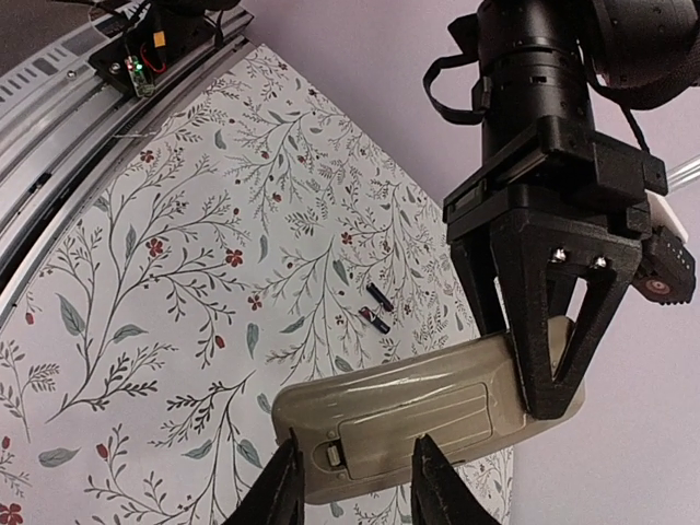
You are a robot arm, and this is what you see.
Along the viewing axis, the spot at (435, 23) lies beyond the spot at (521, 93) by 35 cm.
From the viewpoint of this photo, the spot at (67, 467) is 17 cm away.
Depth-wise, of the spot at (310, 125) and the spot at (244, 225), the nearer is the spot at (244, 225).
The spot at (286, 155) has a depth from the camera of 44 cm.
The spot at (196, 251) and the spot at (244, 225) are 6 cm apart.
From where the picture was taken, the spot at (196, 251) is about 31 cm away.
